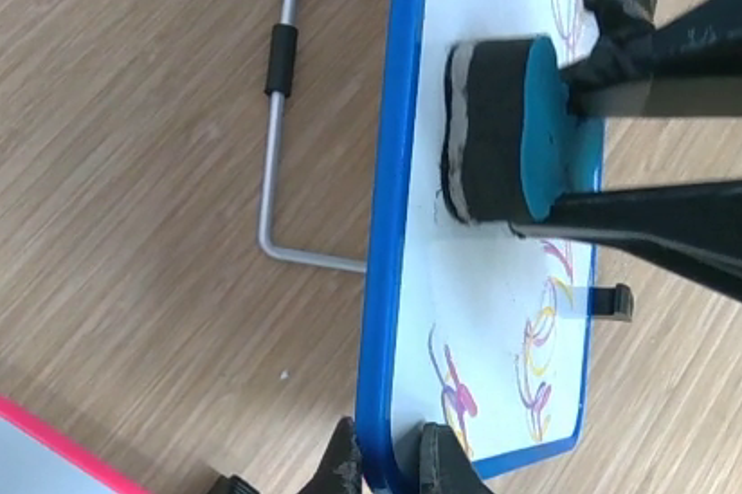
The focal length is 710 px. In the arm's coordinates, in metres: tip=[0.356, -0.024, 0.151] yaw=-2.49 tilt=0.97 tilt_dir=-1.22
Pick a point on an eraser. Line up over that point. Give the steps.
Eraser: at (496, 130)
Where the gripper would land: (259, 409)
Offset right in the picture ≈ 0.014 m
Offset up in the picture ≈ 0.062 m
Picture right, in the arm's axes = (cos(yaw), sin(yaw)) = (cos(-2.49), sin(-2.49)) = (-0.795, -0.606)
Picture up, in the arm's axes = (-sin(yaw), cos(yaw)) = (0.606, -0.795)
Move = offset right * picture right + offset up * picture up = 0.014 * (-0.795, -0.606) + 0.062 * (0.606, -0.795) = (0.026, -0.058) m
New position = tip + move = (0.356, -0.024) + (0.026, -0.058) = (0.382, -0.082) m
Length of the move = sqrt(0.026^2 + (-0.058)^2) = 0.064 m
Lined up already (within 0.02 m)? 0.064 >= 0.02, so no
